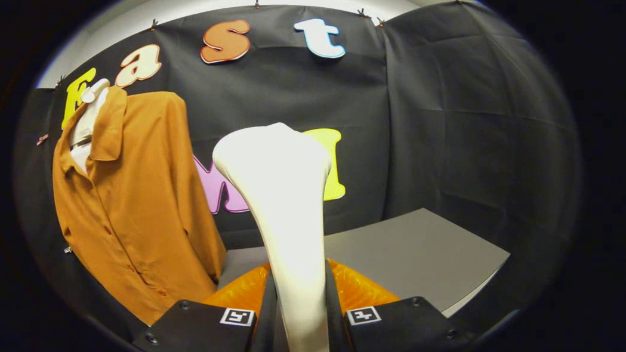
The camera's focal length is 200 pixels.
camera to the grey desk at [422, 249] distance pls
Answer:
Measured from the camera, the grey desk at [422, 249] is 30.4 cm away.
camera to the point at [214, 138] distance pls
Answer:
Measured from the camera, the point at [214, 138] is 62.3 cm away.
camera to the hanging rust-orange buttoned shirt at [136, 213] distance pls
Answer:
Measured from the camera, the hanging rust-orange buttoned shirt at [136, 213] is 20.3 cm away.
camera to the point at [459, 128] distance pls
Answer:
Measured from the camera, the point at [459, 128] is 60.7 cm away.
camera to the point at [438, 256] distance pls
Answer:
Measured from the camera, the point at [438, 256] is 27.3 cm away.
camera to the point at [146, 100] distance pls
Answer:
Measured from the camera, the point at [146, 100] is 20.5 cm away.
